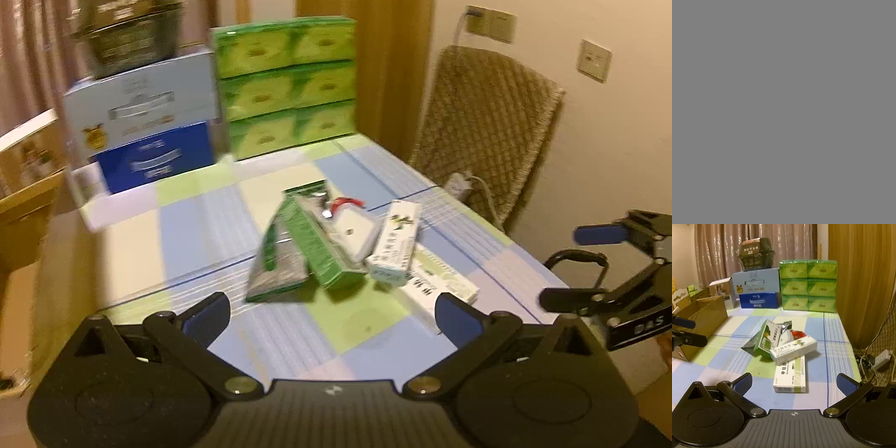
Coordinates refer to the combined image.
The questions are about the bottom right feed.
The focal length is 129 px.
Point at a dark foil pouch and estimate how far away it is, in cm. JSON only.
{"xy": [749, 346], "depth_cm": 38.2}
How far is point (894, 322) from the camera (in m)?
0.622
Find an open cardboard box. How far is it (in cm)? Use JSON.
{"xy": [701, 320], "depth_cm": 41.8}
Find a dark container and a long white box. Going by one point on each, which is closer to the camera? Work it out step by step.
Dark container: at (756, 255), depth ≈ 50.1 cm
Long white box: at (790, 375), depth ≈ 29.4 cm
Depths: 29.4 < 50.1
Closer to the camera: long white box
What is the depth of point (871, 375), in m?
0.675
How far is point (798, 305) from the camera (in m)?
0.623
